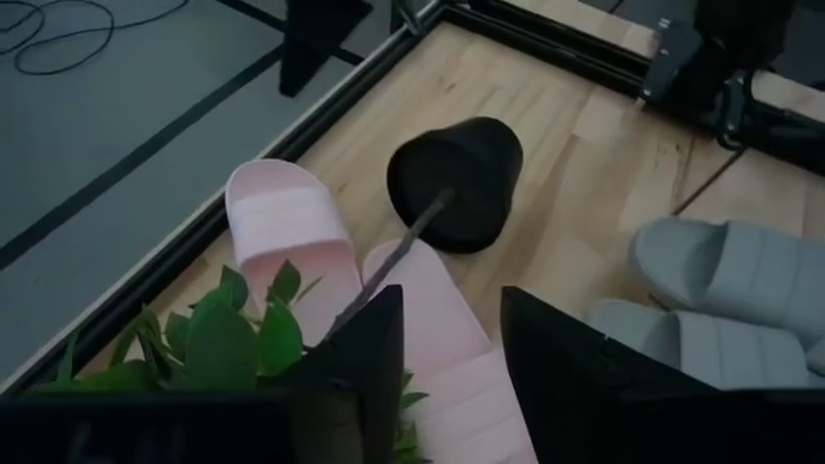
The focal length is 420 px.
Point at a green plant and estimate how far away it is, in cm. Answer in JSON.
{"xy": [213, 355], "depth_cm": 15.8}
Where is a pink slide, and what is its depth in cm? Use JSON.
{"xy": [281, 212], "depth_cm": 36.2}
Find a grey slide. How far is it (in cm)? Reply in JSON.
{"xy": [731, 353], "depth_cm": 28.0}
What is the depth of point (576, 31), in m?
0.63
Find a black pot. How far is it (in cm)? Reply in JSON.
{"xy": [462, 156], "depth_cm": 34.7}
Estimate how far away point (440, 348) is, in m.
0.34
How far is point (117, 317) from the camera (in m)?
0.35
